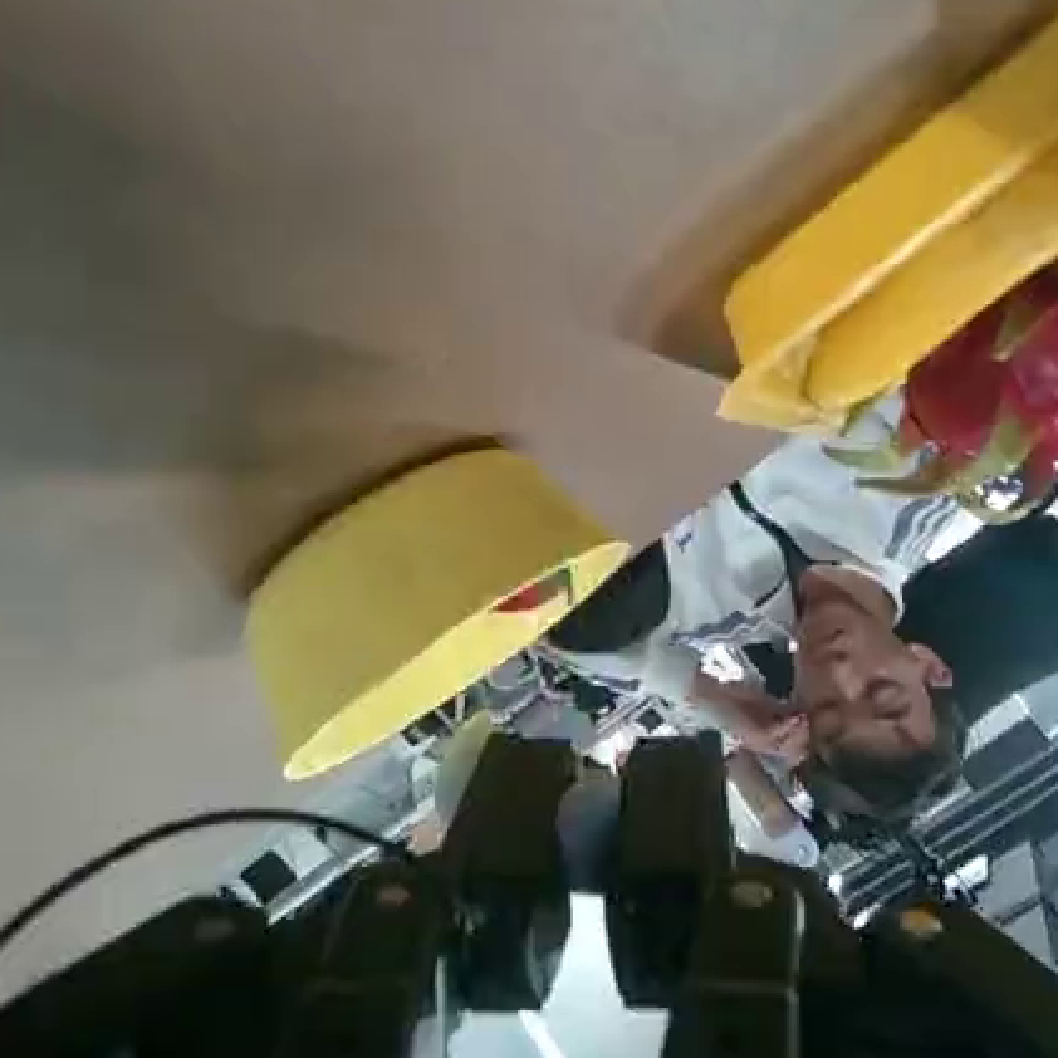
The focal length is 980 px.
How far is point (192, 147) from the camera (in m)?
0.122
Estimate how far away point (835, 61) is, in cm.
21.5
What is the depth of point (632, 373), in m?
0.323
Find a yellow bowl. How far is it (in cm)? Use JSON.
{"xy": [370, 627], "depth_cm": 24.1}
